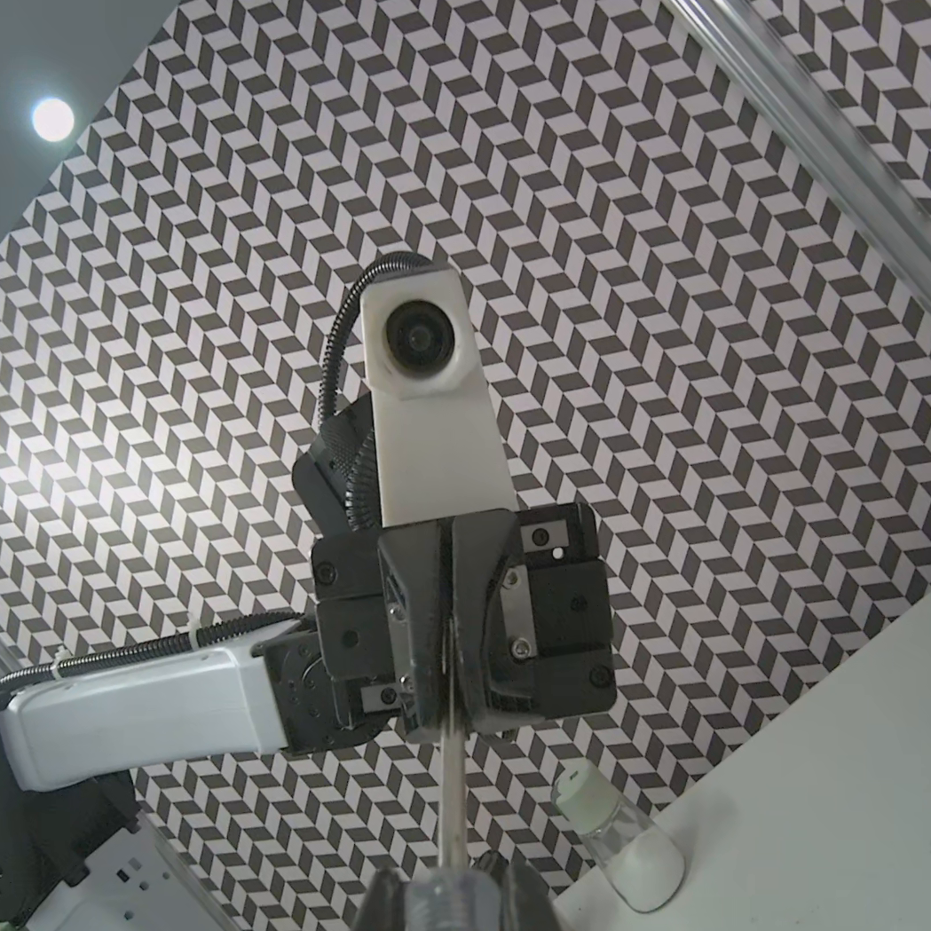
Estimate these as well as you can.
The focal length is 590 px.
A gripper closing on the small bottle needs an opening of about 54 millimeters.
